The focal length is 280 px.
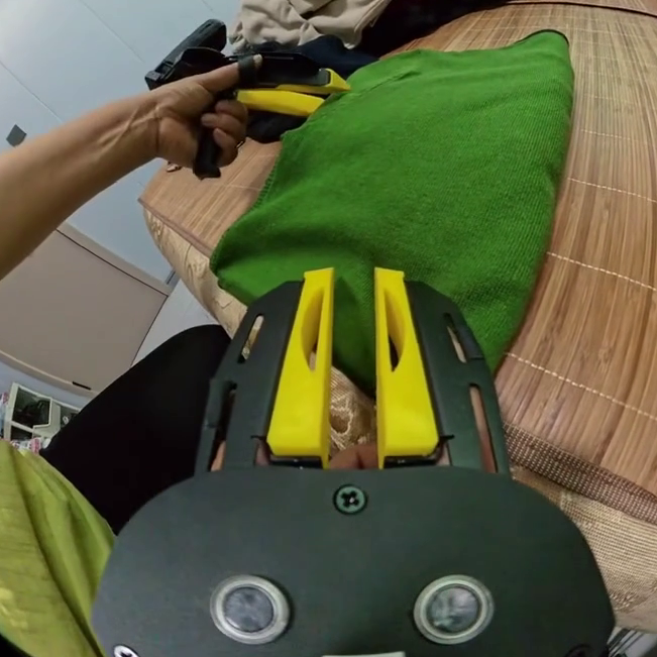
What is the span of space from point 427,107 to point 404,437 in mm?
236

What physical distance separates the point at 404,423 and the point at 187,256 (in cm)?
45.2

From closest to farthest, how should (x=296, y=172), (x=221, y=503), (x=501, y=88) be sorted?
(x=221, y=503) < (x=501, y=88) < (x=296, y=172)

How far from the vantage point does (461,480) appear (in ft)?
0.162

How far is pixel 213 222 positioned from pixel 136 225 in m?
1.485

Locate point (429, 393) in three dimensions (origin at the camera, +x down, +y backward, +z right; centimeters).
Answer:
(1.8, -7.3, 2.7)

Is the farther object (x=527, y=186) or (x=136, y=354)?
(x=136, y=354)

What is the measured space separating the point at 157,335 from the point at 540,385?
6.468ft

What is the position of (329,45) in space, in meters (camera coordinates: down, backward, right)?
(-0.524, -0.356, -0.014)

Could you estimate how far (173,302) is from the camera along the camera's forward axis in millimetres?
1701

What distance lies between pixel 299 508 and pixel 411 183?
0.602 feet

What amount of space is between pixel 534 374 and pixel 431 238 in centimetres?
9.5

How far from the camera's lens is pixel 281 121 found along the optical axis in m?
0.386

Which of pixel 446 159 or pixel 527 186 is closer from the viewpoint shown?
pixel 527 186

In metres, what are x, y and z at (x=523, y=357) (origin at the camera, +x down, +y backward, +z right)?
(0.019, -0.127, 0.102)

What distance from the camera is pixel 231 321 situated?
0.949 ft

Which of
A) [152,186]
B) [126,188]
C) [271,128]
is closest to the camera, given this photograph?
[271,128]

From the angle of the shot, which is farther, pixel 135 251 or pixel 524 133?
pixel 135 251

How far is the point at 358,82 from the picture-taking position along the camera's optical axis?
0.255 meters

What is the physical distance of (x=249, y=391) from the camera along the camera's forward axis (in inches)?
3.04

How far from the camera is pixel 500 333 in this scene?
122mm

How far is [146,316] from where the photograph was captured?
172.0cm

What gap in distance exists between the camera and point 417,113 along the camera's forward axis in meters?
0.174
